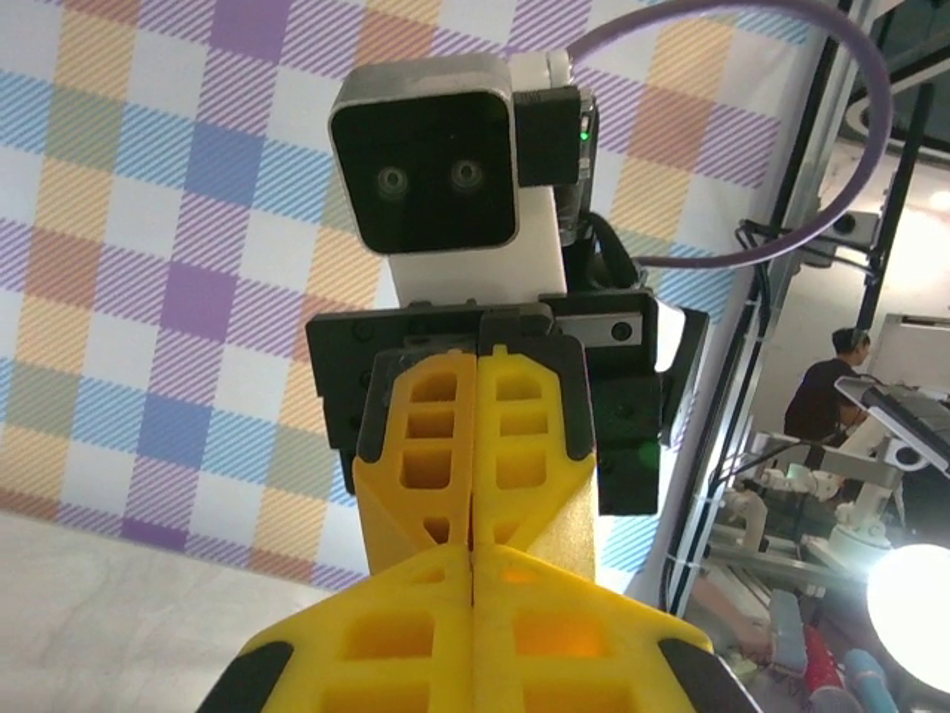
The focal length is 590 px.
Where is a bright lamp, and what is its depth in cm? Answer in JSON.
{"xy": [909, 593], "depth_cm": 55.9}
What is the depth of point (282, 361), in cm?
75.9
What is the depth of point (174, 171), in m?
0.725
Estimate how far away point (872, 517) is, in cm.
117.3
